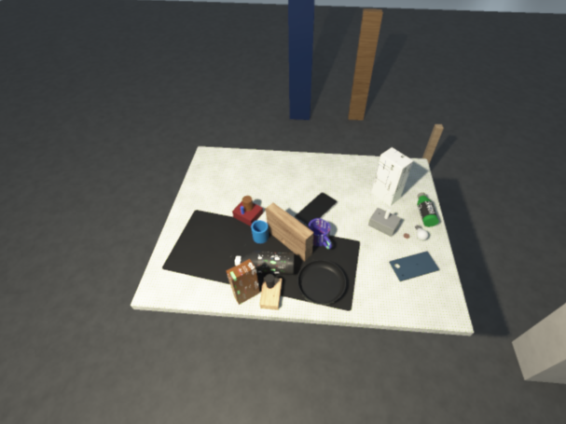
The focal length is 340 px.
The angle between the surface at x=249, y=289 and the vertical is 0°.
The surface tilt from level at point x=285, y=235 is 89°.
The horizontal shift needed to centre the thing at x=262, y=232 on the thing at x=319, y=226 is 191 mm.
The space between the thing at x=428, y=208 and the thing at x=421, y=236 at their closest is 18 mm.
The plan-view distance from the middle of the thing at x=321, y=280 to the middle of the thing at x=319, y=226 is 171 mm.
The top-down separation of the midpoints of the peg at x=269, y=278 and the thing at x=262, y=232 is 194 mm.
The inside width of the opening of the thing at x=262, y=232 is 44 mm.
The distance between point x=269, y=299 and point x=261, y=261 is 112 mm.
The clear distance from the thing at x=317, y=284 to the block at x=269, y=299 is 46 mm.
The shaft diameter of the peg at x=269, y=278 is 26 mm.
